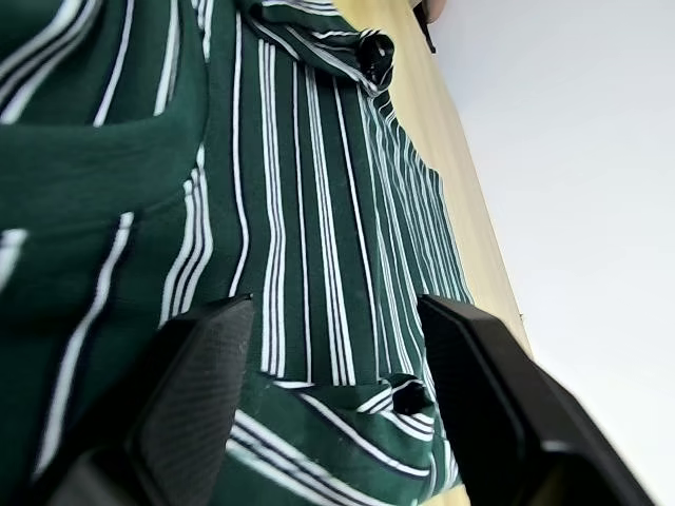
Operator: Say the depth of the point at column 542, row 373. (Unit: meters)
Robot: 0.059m
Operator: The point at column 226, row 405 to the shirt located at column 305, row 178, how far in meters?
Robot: 0.124m
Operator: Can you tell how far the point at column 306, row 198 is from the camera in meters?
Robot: 0.166m
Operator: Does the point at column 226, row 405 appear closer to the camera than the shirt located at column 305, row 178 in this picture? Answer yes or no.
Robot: yes
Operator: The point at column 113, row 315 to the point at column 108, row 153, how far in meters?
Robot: 0.041m
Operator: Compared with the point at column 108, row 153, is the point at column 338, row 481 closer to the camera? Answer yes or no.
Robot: no
